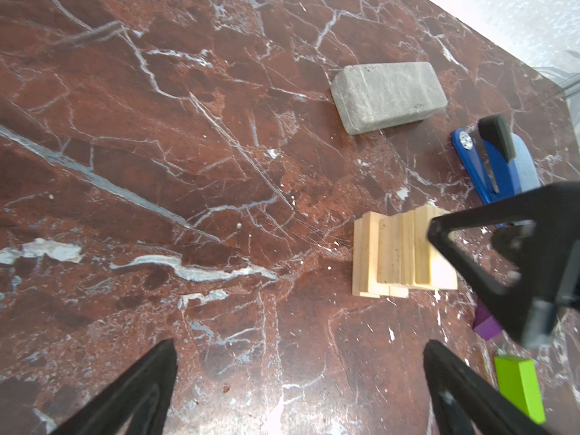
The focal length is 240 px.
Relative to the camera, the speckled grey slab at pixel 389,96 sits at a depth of 11.2 in.
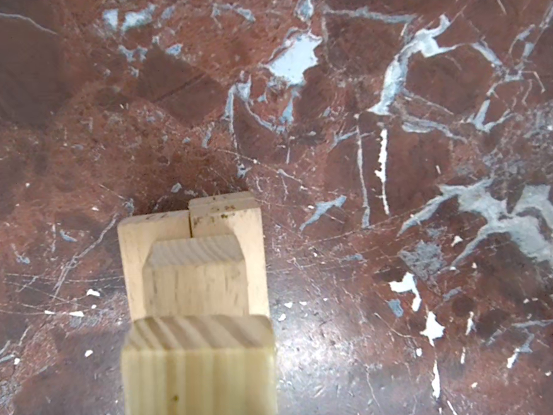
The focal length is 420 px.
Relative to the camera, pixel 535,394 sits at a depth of 8.5 in.
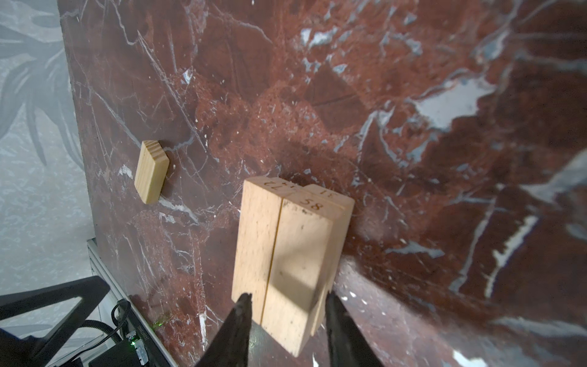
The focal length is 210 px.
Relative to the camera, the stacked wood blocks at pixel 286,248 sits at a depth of 3.8 in.
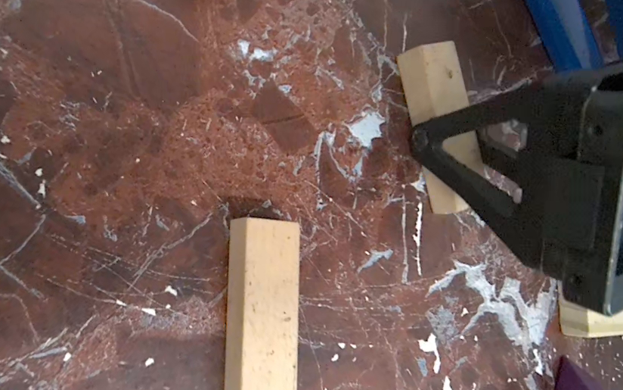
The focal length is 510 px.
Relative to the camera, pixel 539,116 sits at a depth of 8.0 in.
